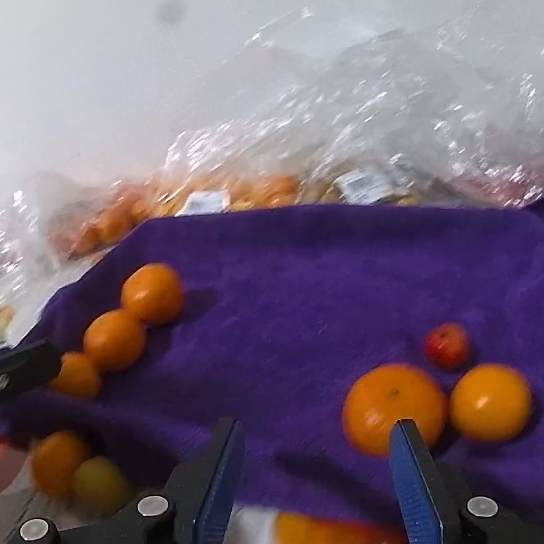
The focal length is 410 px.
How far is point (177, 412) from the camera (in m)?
0.204
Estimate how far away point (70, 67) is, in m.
0.386
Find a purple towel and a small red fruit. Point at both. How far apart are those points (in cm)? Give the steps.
Purple towel: pixel (301, 300), depth ~ 26.4 cm
Small red fruit: pixel (447, 348), depth ~ 19.0 cm
Gap in the image plane ~ 7.8 cm
Depth gap = 26.4 - 19.0 = 7.4 cm
Distance = sqrt(gap in the image plane**2 + depth gap**2) = sqrt(7.8**2 + 7.4**2) = 10.8 cm
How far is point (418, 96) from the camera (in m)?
0.317
